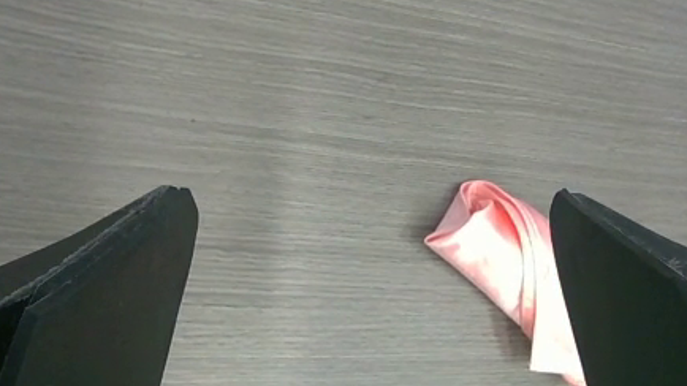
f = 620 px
Say whether the pink napkin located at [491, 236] is less than 0.14 m from the pincer tips. Reply YES or NO. NO
